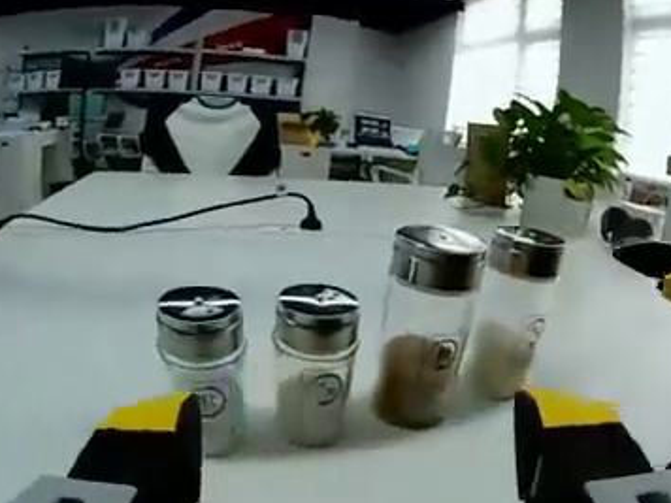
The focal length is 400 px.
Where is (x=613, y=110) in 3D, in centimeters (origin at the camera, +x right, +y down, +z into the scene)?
(184.3, -91.4, 203.8)

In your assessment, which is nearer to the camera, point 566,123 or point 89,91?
point 566,123

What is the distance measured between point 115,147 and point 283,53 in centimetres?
245.0

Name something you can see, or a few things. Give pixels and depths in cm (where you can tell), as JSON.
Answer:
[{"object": "black cable", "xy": [164, 223]}, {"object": "potted plant", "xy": [555, 142], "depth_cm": 81.8}]

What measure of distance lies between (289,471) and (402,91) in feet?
18.540

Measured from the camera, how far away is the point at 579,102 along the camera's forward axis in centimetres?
78.2

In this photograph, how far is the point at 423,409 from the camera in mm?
224

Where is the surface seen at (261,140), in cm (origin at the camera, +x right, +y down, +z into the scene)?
(-24.6, -35.9, 124.3)

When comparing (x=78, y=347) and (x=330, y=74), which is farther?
(x=330, y=74)

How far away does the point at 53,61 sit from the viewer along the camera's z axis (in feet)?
12.520

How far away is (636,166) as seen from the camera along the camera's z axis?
1.944 m

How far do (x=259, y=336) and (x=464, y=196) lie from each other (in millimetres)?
951

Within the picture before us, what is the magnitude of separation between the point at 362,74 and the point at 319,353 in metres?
5.434

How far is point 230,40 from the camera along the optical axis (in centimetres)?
450.5

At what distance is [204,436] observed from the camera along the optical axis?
18.4cm

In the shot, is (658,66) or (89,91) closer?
(658,66)

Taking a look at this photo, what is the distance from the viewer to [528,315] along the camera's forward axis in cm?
23.6

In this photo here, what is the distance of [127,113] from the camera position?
4.328m
